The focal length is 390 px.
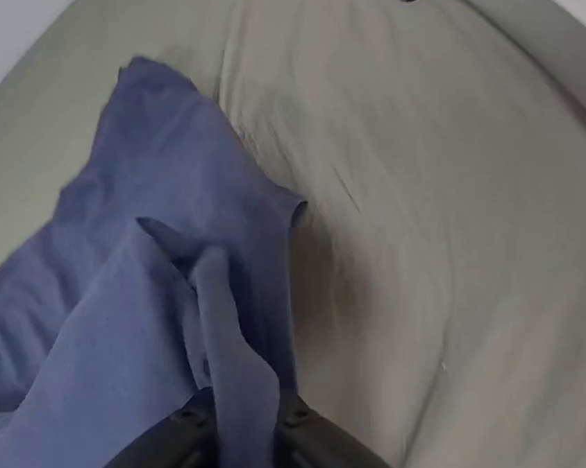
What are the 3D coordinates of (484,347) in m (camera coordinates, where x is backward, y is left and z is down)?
(-0.196, -0.106, 0.061)

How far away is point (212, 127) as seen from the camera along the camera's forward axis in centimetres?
28.7

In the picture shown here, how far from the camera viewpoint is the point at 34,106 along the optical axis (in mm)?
605

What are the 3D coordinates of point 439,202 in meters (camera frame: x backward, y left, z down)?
(-0.235, -0.091, -0.019)

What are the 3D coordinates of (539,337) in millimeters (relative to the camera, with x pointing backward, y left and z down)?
(-185, -134, 55)

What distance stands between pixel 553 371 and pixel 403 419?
0.284 feet

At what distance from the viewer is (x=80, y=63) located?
0.564 m

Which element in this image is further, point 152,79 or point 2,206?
point 2,206

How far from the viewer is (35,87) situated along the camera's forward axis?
648mm

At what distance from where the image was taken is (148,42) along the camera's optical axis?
1.531ft

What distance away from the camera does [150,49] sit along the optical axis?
17.93 inches

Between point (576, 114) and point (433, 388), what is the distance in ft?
0.630

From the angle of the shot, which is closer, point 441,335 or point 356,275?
point 441,335

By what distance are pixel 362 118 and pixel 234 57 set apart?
0.167 metres

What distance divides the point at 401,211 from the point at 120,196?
24.9cm

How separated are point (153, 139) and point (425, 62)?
0.243 m

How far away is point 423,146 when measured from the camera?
9.86 inches

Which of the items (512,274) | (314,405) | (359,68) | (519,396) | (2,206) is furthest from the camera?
(2,206)

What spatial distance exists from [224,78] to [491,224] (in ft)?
0.900

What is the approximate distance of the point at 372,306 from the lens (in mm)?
232

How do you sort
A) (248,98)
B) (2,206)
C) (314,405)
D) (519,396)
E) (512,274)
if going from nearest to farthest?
(519,396), (512,274), (314,405), (248,98), (2,206)

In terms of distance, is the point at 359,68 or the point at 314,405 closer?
the point at 314,405

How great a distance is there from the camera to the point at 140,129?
0.352 metres
